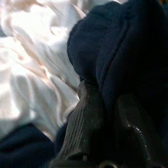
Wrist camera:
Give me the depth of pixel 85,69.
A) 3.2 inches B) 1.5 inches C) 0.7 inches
A
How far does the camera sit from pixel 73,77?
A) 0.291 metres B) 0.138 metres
B
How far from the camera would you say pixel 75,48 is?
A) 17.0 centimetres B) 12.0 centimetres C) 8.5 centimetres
C
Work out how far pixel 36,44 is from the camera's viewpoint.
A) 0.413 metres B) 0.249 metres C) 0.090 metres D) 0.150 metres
D
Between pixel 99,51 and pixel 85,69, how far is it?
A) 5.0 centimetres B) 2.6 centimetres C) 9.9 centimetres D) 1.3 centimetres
D
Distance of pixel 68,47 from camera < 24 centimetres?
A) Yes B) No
A
